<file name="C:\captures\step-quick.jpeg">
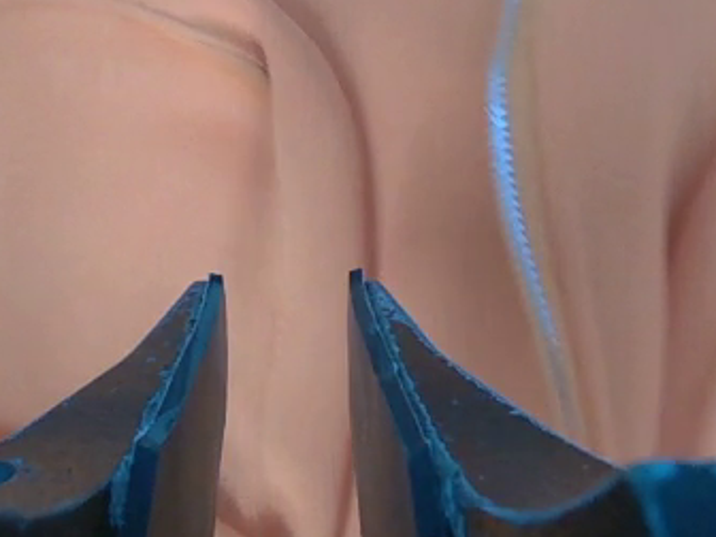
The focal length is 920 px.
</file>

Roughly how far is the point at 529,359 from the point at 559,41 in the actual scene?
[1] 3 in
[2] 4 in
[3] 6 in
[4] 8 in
[1]
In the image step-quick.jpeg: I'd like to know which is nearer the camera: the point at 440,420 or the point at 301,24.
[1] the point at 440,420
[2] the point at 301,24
[1]
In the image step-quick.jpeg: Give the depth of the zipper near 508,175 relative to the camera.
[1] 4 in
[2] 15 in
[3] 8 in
[3]
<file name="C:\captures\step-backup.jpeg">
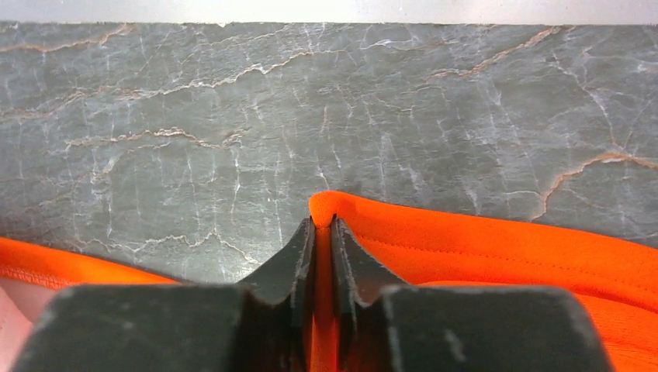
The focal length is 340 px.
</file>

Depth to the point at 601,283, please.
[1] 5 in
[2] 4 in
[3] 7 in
[1]
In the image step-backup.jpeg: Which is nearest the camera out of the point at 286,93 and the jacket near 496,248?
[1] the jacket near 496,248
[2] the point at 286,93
[1]
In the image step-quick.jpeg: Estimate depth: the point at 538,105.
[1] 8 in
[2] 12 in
[1]
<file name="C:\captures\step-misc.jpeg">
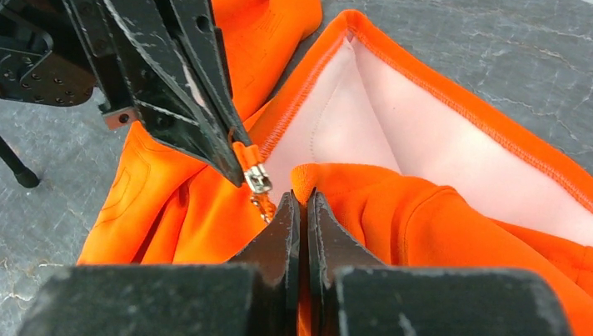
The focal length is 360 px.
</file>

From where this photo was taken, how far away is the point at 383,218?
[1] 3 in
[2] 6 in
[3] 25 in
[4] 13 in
[2]
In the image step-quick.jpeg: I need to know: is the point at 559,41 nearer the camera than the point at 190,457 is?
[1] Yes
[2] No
[2]
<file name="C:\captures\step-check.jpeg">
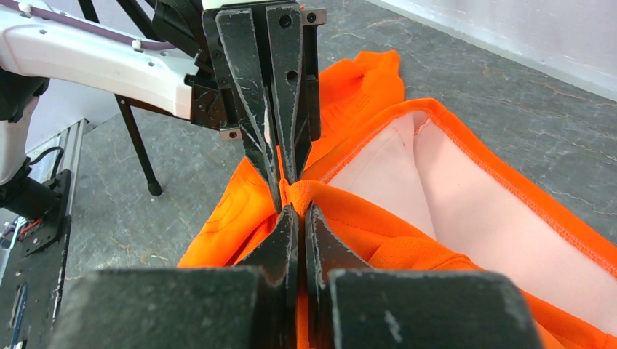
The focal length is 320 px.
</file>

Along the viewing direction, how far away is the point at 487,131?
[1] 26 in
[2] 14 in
[2]
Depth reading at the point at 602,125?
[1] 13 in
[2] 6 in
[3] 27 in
[1]
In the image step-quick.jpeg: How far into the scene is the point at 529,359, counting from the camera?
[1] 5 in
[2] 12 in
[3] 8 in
[3]
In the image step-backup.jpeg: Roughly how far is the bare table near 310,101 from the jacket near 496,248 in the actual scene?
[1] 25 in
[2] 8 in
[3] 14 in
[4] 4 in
[4]
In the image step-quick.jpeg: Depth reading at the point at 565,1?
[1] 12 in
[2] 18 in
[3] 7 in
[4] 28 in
[3]
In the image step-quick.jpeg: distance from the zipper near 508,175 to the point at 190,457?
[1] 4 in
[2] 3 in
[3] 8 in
[1]
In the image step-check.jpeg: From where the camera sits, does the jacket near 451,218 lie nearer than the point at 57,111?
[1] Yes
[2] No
[1]
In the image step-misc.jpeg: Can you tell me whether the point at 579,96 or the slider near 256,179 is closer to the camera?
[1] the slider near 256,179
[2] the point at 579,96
[1]
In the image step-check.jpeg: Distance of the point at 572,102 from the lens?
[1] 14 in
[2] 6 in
[1]
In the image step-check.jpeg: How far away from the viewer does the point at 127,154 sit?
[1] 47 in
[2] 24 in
[2]
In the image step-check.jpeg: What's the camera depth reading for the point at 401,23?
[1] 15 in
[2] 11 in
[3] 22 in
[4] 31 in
[3]
